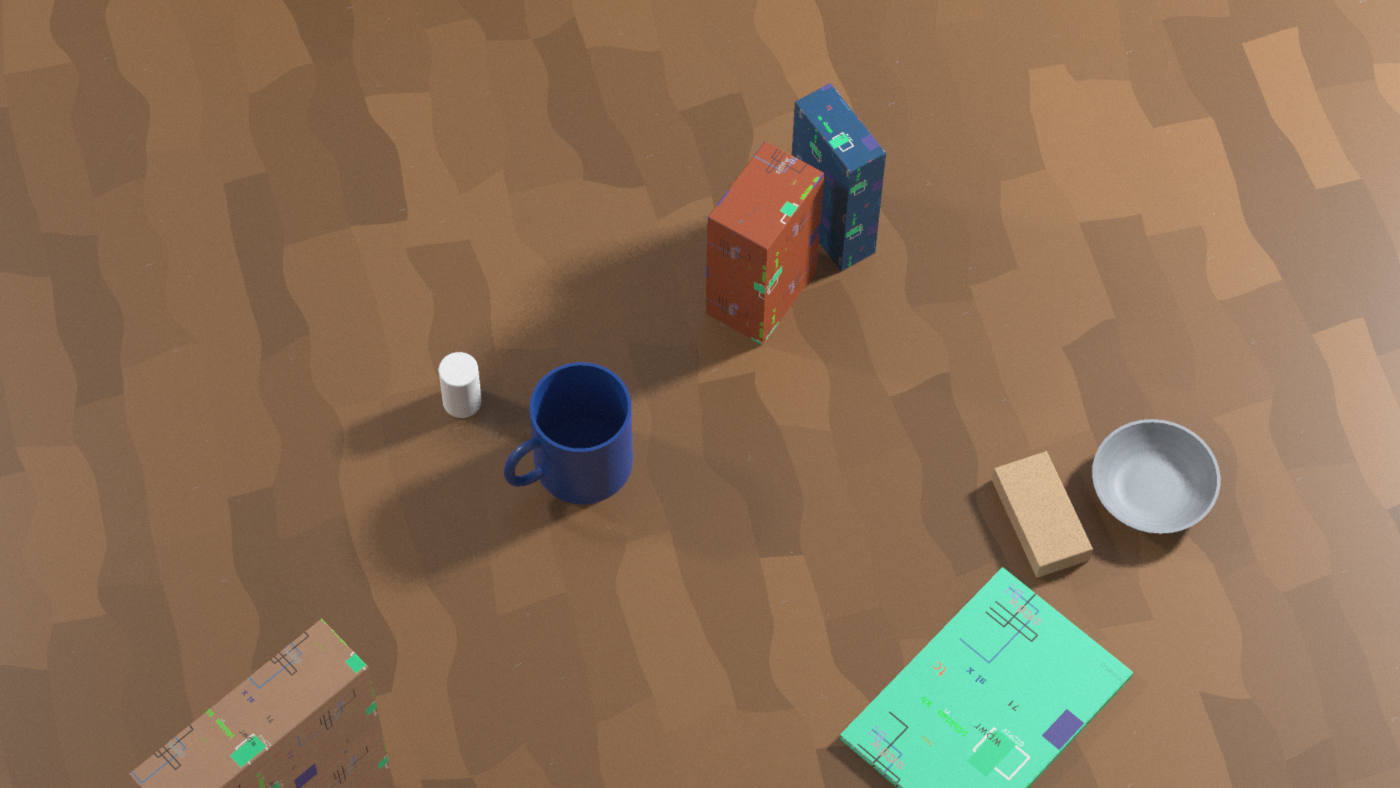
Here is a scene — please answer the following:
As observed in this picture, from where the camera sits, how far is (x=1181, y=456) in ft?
9.361

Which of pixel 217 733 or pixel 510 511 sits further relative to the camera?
pixel 510 511

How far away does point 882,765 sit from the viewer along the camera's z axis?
270.5 centimetres

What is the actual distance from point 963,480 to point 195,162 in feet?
2.638

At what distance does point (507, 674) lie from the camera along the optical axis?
2755 millimetres

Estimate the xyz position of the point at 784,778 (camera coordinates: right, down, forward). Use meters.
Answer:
(0.073, 0.334, 2.710)

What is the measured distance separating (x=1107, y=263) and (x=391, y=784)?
33.47 inches

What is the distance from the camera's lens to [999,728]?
272.2 centimetres

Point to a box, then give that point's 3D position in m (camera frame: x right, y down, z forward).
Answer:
(1041,514), at (0.308, 0.109, 2.808)

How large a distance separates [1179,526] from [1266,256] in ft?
1.038

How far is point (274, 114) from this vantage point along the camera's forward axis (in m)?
3.036

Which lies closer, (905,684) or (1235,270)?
(905,684)

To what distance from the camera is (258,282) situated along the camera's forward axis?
294.5 cm

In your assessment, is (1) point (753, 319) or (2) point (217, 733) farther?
(1) point (753, 319)

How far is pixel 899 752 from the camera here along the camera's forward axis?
2.711 metres

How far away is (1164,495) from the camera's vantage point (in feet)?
9.316

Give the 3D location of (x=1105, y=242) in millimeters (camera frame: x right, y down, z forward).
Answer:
(387, -144, 2973)

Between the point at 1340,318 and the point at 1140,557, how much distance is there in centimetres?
32.3
